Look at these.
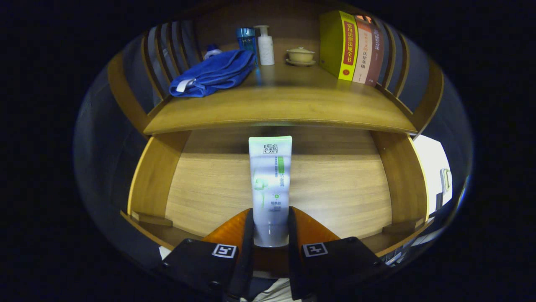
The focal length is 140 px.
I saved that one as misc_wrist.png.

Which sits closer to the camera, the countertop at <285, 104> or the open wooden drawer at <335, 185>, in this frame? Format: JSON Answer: {"answer": "countertop"}
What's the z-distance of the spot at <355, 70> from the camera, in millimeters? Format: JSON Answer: {"answer_mm": 219}
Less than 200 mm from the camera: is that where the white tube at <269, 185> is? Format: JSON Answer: {"answer": true}
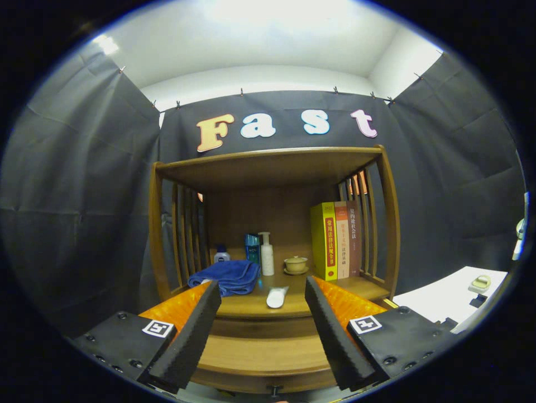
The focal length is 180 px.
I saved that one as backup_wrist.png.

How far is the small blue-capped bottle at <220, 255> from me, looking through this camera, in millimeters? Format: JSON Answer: {"answer_mm": 663}
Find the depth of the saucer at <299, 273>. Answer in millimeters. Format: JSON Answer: {"answer_mm": 599}
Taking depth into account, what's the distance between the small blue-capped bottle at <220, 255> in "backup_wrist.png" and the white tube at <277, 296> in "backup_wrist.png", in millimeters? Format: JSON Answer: {"answer_mm": 341}
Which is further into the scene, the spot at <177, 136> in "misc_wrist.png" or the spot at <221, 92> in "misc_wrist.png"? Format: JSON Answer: {"answer": "spot at <177, 136> in \"misc_wrist.png\""}
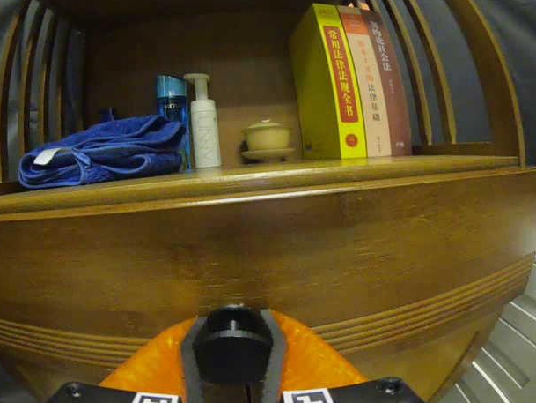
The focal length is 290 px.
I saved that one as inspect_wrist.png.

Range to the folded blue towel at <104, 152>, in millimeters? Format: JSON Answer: {"answer_mm": 241}
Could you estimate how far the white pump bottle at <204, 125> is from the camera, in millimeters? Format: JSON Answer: {"answer_mm": 470}
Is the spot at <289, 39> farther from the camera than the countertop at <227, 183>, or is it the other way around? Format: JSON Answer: {"answer": "spot at <289, 39>"}
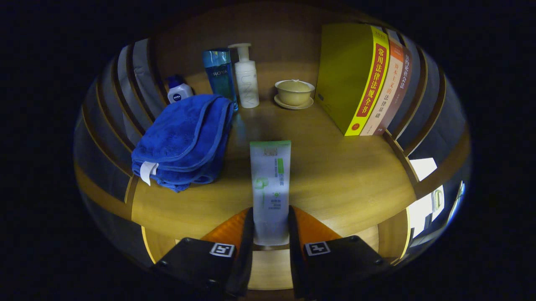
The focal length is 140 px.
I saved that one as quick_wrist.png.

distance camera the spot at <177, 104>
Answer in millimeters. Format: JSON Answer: {"answer_mm": 196}
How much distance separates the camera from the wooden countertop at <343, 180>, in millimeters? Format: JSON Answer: {"answer_mm": 179}
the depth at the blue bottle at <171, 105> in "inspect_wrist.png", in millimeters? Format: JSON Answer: {"answer_mm": 430}
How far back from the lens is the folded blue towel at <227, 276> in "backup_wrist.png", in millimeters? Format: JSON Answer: {"answer_mm": 460}
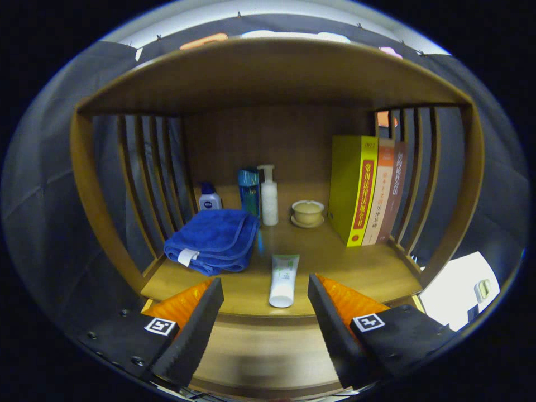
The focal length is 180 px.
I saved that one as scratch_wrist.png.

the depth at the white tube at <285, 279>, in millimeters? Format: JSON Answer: {"answer_mm": 266}
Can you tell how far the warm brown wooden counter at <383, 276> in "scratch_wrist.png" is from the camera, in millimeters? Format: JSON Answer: {"answer_mm": 276}
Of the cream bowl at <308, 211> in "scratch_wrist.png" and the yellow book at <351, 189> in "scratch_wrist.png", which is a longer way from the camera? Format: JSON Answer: {"answer": "cream bowl"}
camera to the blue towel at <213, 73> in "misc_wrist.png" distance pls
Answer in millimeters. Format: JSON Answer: {"answer_mm": 198}
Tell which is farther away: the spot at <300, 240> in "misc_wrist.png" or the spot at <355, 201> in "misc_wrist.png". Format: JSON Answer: {"answer": "spot at <355, 201> in \"misc_wrist.png\""}
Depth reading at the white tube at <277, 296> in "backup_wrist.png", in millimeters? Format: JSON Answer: {"answer_mm": 390}
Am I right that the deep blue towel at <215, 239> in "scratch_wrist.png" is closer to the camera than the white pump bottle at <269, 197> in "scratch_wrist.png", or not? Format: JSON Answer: {"answer": true}
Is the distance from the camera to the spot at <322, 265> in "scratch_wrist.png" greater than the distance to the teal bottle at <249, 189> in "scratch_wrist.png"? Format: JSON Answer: {"answer": false}
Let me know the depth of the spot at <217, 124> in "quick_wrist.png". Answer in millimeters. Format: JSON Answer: {"answer_mm": 182}
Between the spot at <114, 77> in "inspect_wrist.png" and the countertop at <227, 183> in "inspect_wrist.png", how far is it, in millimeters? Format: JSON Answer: {"answer_mm": 502}
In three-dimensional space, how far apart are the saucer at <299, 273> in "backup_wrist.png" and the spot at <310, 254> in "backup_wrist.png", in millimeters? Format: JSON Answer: {"answer_mm": 117}
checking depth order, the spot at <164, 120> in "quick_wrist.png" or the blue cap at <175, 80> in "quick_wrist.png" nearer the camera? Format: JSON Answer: {"answer": "spot at <164, 120> in \"quick_wrist.png\""}
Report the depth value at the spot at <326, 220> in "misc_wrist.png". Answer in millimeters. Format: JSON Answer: {"answer_mm": 213}
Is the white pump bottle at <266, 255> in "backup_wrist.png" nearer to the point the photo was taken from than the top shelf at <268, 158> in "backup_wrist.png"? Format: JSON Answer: {"answer": false}
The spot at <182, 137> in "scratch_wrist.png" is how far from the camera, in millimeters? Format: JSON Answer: {"answer_mm": 451}
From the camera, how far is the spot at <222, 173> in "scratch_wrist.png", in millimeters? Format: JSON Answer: {"answer_mm": 516}
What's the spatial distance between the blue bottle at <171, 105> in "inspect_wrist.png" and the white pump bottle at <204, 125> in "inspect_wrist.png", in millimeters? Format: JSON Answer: {"answer_mm": 70}
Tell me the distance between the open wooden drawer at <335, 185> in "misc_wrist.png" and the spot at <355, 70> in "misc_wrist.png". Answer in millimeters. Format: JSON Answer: {"answer_mm": 316}
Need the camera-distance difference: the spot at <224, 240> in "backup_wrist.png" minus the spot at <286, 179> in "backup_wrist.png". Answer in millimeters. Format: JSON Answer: {"answer_mm": 115}
